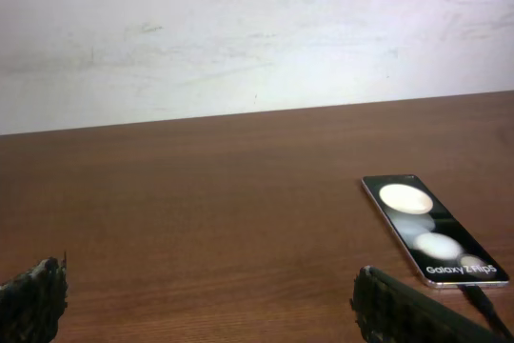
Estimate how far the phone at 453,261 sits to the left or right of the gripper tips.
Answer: 22.8 centimetres to the right
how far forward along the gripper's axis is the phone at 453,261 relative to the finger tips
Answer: Approximately 15.4 centimetres
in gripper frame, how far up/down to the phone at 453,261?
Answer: 13.3 centimetres down
